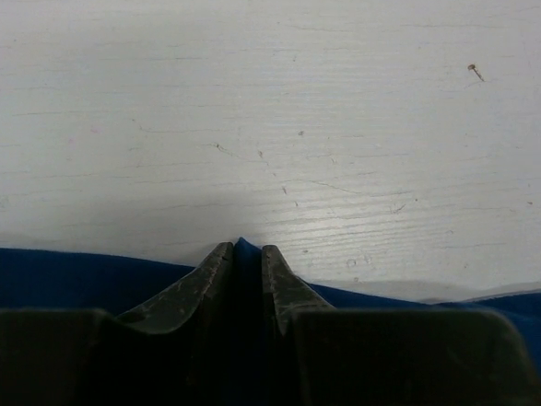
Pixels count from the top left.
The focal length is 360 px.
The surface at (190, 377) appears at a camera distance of 63 mm.
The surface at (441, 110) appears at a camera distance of 169 mm.
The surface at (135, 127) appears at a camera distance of 156 mm.
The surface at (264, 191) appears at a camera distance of 158 mm.
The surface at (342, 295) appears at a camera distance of 150 mm.
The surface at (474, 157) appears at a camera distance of 168 mm.
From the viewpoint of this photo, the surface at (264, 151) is 160 mm away.
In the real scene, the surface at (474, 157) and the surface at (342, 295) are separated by 89 mm, point to point.
